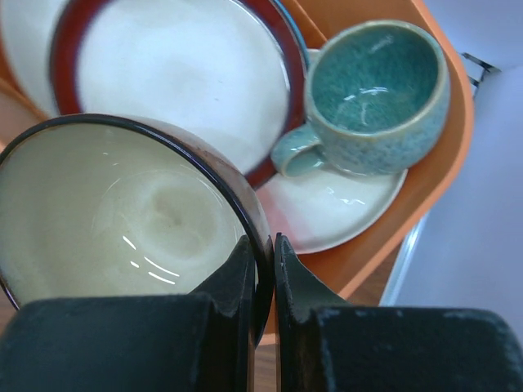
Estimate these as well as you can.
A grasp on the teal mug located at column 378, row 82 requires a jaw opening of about 9.4 cm.
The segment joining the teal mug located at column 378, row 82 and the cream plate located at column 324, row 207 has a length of 12.2 cm.
